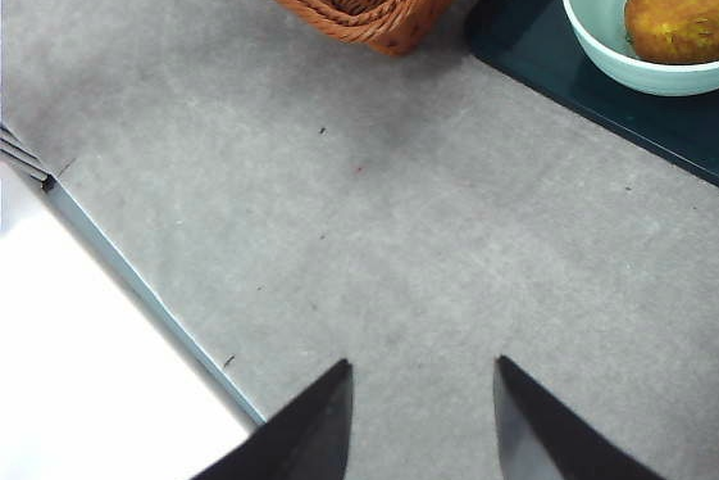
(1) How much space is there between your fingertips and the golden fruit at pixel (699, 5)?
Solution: approx 10.1 inches
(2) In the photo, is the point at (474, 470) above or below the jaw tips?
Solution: below
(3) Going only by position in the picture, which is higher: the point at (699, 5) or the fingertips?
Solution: the point at (699, 5)
